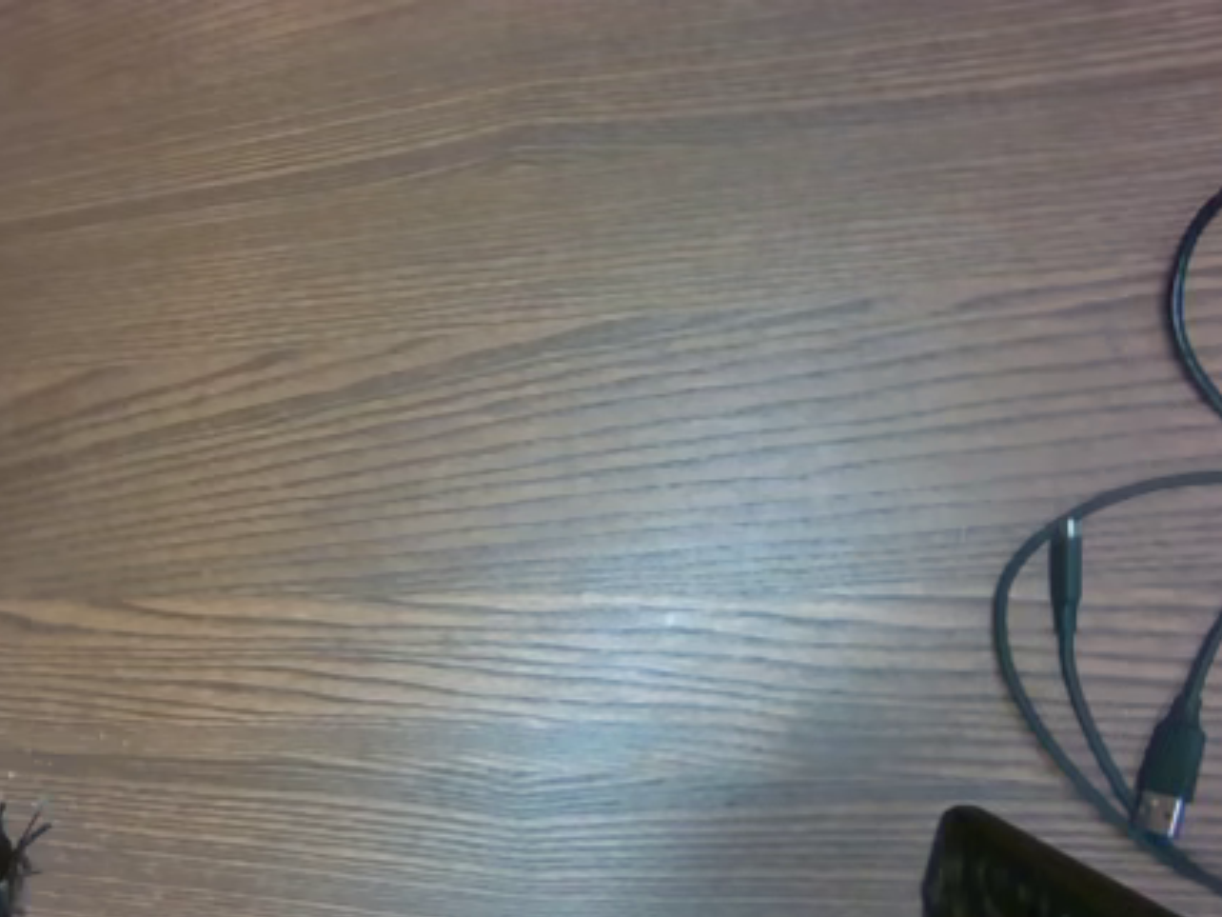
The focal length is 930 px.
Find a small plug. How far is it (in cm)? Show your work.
Pixel: (1177, 744)
Endpoints: (1153, 836), (1184, 711)
Apparent size = √((1184 - 1153)² + (836 - 711)²) = 129 px
Actual size ≈ 4.5 cm
Depth = focal length × actual size / apparent size = 930 × 4.5 / 129 = 32.4 cm
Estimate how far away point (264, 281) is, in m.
0.460
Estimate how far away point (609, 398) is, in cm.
40.1
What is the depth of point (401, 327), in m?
0.434
